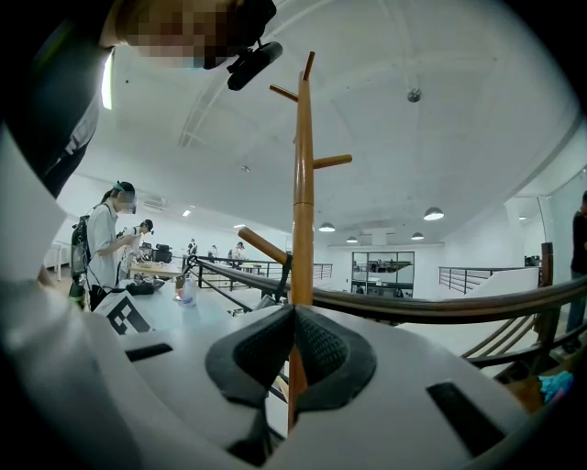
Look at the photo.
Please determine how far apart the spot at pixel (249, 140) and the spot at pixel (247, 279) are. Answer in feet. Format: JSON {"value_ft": 9.8}
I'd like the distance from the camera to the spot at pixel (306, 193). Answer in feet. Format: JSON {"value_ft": 0.7}
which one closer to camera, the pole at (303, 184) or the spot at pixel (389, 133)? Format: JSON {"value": "pole at (303, 184)"}
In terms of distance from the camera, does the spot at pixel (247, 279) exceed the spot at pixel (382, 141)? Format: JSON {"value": false}
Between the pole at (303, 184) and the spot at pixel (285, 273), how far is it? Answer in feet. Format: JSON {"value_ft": 0.4}
